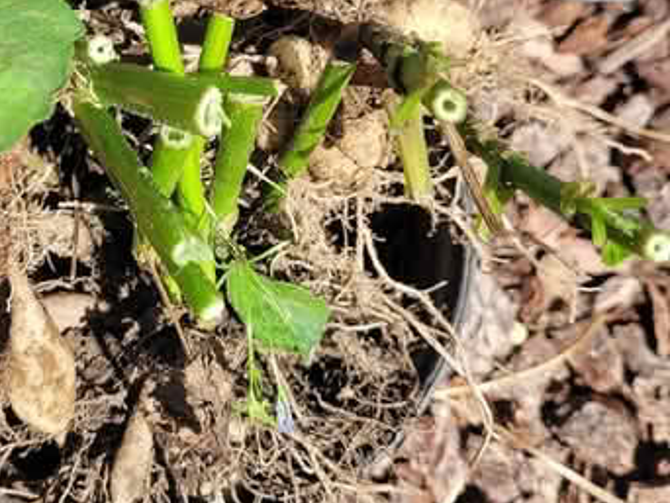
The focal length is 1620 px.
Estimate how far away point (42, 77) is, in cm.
58.6
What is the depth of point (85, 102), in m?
0.65
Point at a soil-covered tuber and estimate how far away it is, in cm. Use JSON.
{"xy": [36, 365], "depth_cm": 69.8}
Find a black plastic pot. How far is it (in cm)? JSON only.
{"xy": [398, 259], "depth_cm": 80.1}
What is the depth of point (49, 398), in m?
0.71
